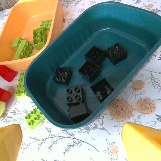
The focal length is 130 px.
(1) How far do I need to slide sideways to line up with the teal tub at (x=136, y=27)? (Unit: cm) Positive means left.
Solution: -13.0
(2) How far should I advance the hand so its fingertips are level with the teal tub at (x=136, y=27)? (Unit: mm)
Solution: 204
